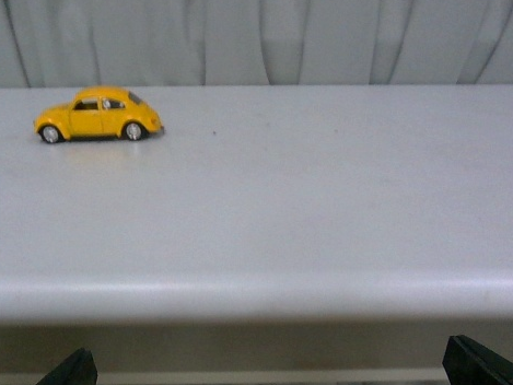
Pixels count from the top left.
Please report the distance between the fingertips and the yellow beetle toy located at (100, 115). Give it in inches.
Approximately 14.6 in.
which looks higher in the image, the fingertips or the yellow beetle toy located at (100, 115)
The yellow beetle toy located at (100, 115).
